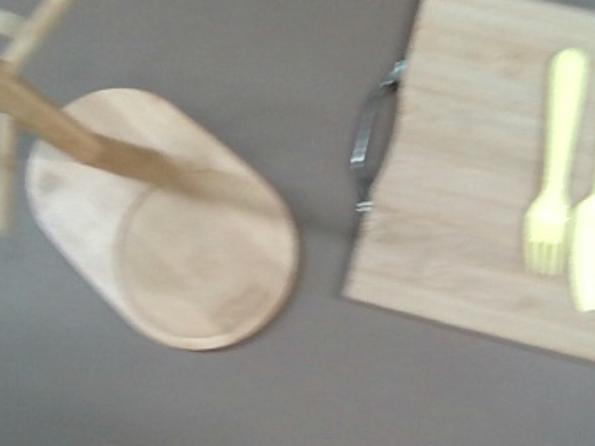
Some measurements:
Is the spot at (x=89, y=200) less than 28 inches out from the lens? yes
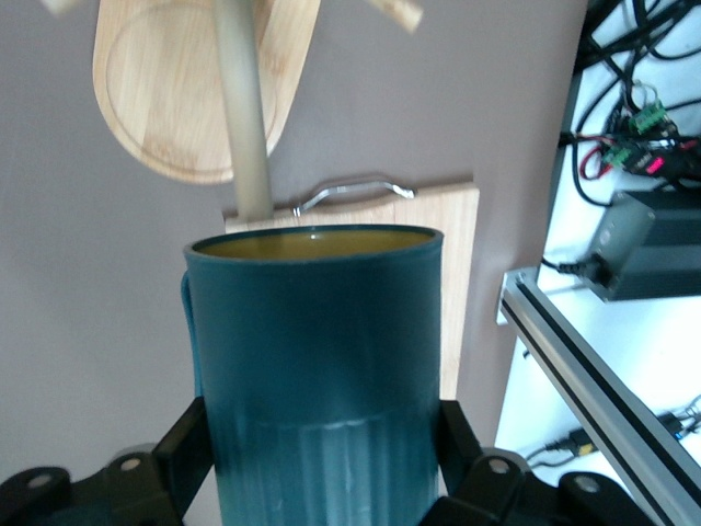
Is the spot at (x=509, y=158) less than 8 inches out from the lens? no
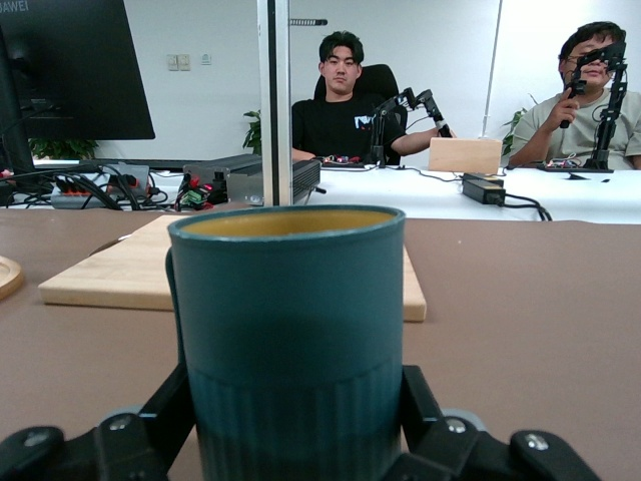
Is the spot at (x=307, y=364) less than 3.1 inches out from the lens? no
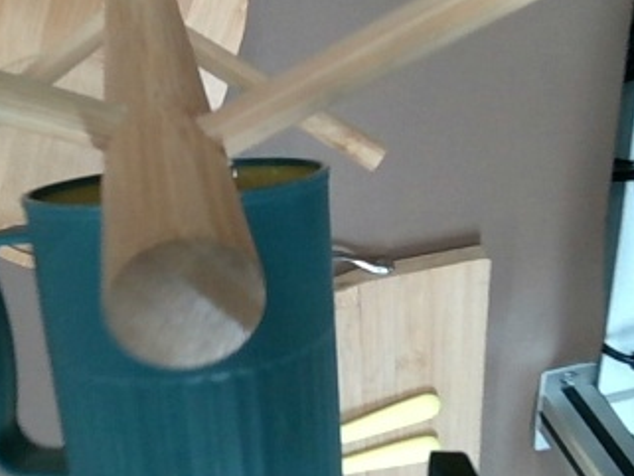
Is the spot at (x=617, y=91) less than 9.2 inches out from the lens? no
